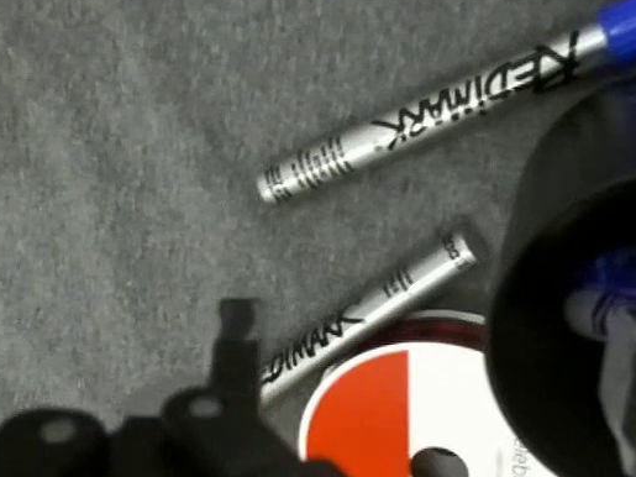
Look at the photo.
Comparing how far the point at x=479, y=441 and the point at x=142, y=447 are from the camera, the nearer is the point at x=142, y=447.
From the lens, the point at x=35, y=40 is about 31.9 cm away.
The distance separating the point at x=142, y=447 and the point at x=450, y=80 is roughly 19.3 cm.
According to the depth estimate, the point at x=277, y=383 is 32.8 cm from the camera.
